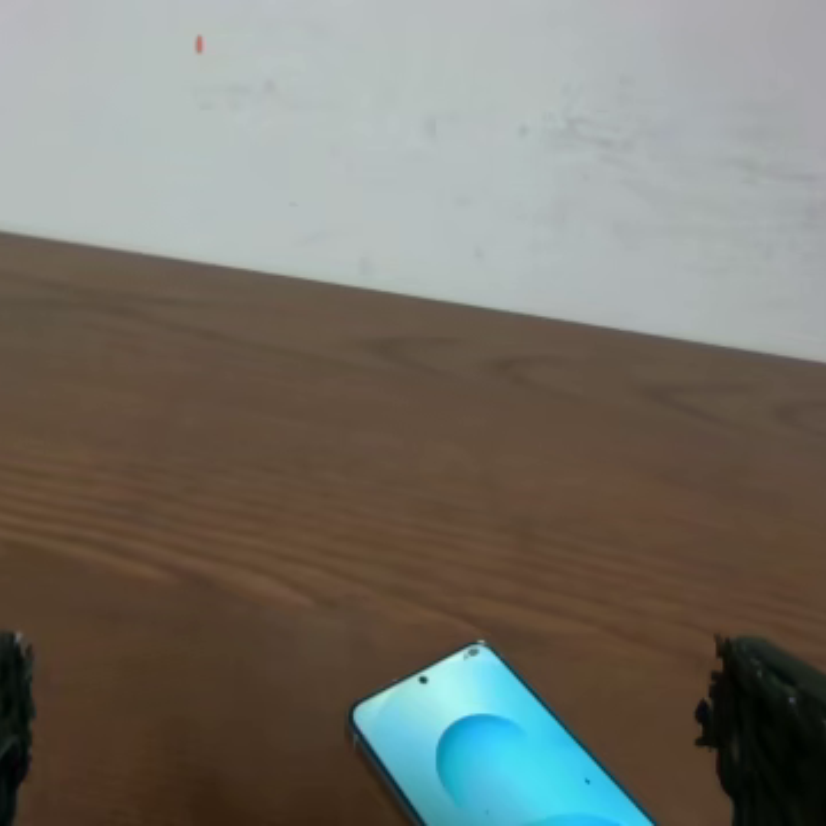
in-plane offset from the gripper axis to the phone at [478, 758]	Right: 0.04 metres, then down: 0.15 metres
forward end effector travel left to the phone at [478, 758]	0.11 metres
